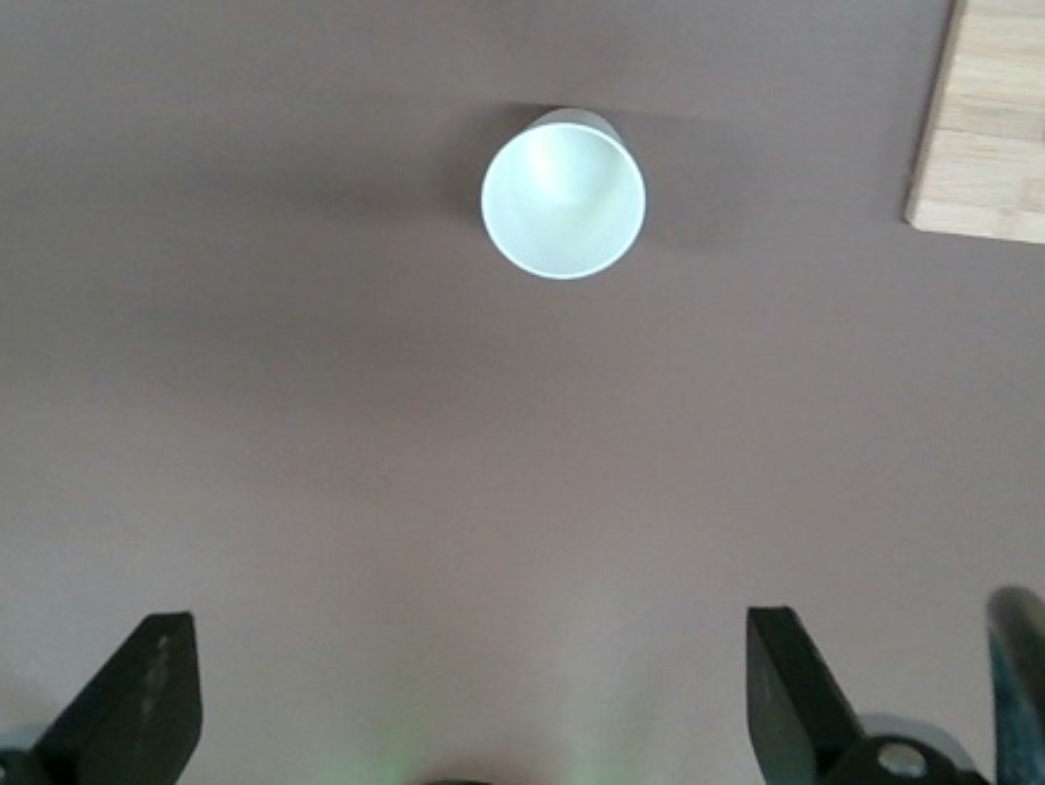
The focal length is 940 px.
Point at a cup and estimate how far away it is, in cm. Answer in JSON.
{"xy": [571, 229], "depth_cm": 46.2}
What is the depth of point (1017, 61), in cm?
46.4
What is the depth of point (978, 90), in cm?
47.1
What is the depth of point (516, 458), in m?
0.588
